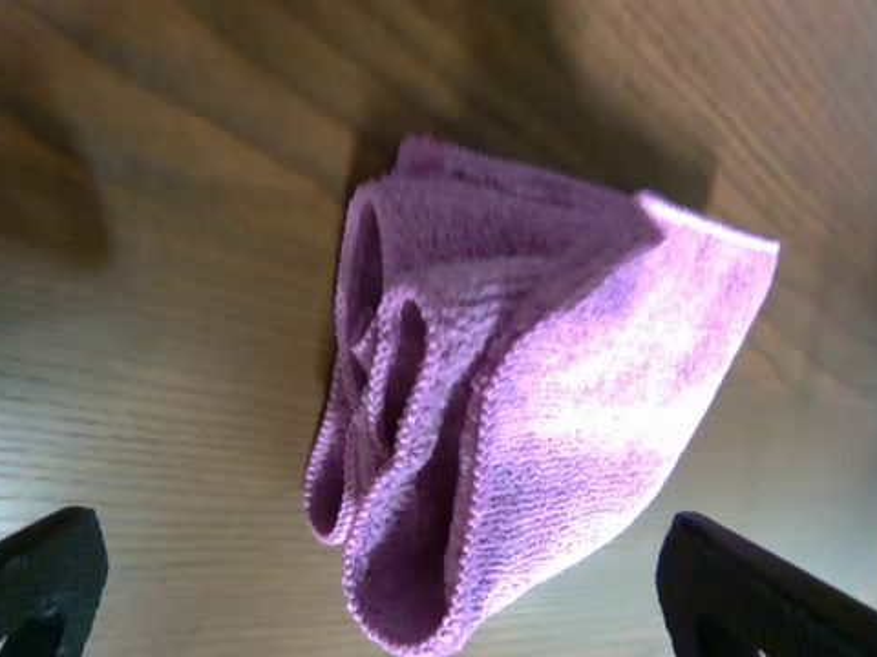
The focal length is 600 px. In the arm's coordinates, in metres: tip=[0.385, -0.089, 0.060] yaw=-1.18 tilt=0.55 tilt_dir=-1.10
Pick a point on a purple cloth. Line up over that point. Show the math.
Purple cloth: pixel (547, 300)
Spot straight below the gripper: (226, 364)
Error right in the image ≈ 0.052 m
Error up in the image ≈ 0.025 m
Image right, in the arm's axes = (cos(yaw), sin(yaw)) = (cos(-1.18), sin(-1.18)) = (0.381, -0.925)
Image up, in the arm's axes = (-sin(yaw), cos(yaw)) = (0.925, 0.381)
Move = error right × image right + error up × image up = 0.052 × (0.381, -0.925) + 0.025 × (0.925, 0.381) = (0.043, -0.039) m
New position = tip + move = (0.385, -0.089) + (0.043, -0.039) = (0.428, -0.128) m
Length of the move = √(0.043² + (-0.039)²) = 0.058 m
Lined up already (within 0.02 m)? 0.058 ≥ 0.02, so no
